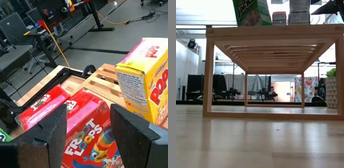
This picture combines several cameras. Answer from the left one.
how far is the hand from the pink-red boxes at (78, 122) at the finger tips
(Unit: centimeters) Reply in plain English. Measured at the fingertips, my distance to the pink-red boxes at (78, 122) is 4.6 centimeters.
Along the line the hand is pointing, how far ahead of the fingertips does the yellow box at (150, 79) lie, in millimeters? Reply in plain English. The along-axis distance from the fingertips to the yellow box at (150, 79) works out to 65 millimeters.
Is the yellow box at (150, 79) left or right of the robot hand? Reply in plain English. With respect to the fingers, the yellow box at (150, 79) is located on the right.
